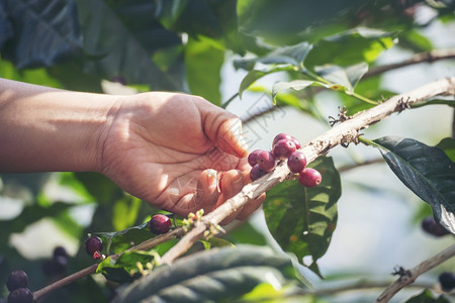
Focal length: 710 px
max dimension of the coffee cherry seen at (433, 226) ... 0.015 m
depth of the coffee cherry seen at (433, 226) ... 0.389 m
